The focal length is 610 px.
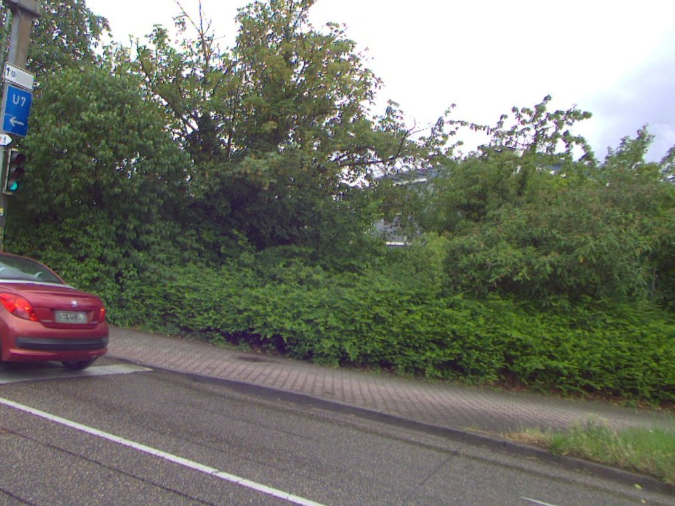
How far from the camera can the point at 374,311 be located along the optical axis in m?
12.0

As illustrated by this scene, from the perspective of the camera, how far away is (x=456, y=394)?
34.6 feet

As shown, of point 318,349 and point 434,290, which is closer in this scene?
point 318,349

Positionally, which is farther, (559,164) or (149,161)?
(559,164)

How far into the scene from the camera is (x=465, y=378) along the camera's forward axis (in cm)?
1238

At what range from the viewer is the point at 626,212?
1432 cm

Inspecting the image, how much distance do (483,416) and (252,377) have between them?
3.26 m

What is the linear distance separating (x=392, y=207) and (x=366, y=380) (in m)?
7.46

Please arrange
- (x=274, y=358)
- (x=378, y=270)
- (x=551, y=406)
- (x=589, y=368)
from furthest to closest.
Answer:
(x=378, y=270) > (x=589, y=368) > (x=274, y=358) > (x=551, y=406)

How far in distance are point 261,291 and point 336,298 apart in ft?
4.95

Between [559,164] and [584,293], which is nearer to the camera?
[584,293]

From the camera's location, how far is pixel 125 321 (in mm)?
7222

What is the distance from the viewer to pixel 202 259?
513 inches

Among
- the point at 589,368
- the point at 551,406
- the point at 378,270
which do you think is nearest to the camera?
the point at 551,406

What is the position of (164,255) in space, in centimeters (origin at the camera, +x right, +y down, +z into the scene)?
(-365, 5, 1248)

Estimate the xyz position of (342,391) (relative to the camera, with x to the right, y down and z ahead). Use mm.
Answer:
(54, 1957, 8988)

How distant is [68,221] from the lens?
12.3 metres

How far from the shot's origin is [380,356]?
12244 mm

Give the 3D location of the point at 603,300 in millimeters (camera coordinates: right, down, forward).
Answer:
(5082, 895, 12688)

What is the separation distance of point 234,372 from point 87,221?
542cm

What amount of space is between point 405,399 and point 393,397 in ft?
0.57

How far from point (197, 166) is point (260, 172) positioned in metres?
3.17

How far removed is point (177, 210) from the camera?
564 inches
